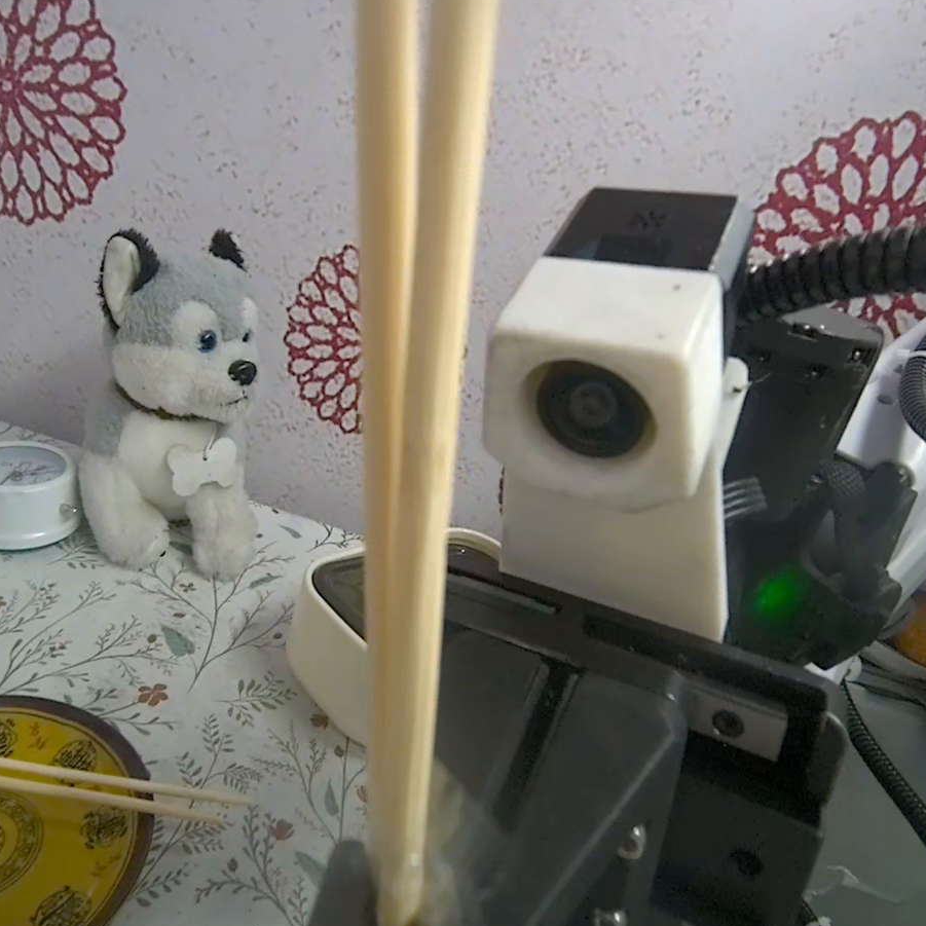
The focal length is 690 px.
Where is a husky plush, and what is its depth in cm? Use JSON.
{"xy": [165, 443], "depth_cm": 51.4}
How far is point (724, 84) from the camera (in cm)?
53.9
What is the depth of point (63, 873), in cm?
32.2
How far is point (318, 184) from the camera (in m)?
0.595
